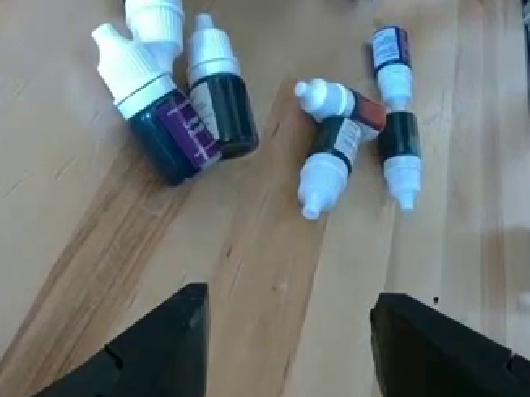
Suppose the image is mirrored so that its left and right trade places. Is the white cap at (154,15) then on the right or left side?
Right.
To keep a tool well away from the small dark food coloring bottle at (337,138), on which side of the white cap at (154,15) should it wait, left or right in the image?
Left.
